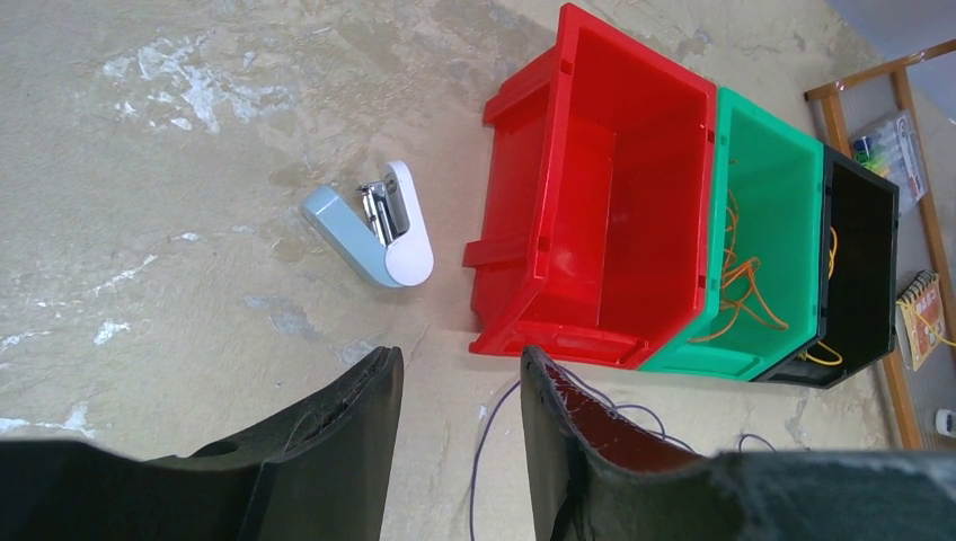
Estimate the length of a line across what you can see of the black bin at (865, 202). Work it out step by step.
Physical size ≈ 18.3 cm
Edges: (817, 387), (880, 177)
Apparent size = √((880 − 817)² + (387 − 177)²) = 219 px
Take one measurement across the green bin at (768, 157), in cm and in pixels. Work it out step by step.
Physical size ≈ 18.3 cm
Edges: (720, 377), (791, 126)
Apparent size = √((791 − 720)² + (377 − 126)²) = 261 px
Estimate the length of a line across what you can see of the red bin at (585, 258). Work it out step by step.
Physical size ≈ 13.0 cm
Edges: (490, 175), (709, 198)
Apparent size = √((709 − 490)² + (198 − 175)²) = 220 px
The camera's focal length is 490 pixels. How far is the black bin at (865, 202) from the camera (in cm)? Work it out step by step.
Depth = focal length × physical size ÷ apparent size = 490 × 18.3 ÷ 219 = 40.9 cm
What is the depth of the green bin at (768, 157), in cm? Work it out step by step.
Depth = focal length × physical size ÷ apparent size = 490 × 18.3 ÷ 261 = 34.4 cm
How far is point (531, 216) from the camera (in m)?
0.243
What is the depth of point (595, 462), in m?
0.062
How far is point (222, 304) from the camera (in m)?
0.229
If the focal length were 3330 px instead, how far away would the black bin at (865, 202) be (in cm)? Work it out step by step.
Depth = focal length × physical size ÷ apparent size = 3330 × 18.3 ÷ 219 = 278.3 cm
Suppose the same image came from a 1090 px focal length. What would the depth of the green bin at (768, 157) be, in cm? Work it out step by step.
Depth = focal length × physical size ÷ apparent size = 1090 × 18.3 ÷ 261 = 76.4 cm
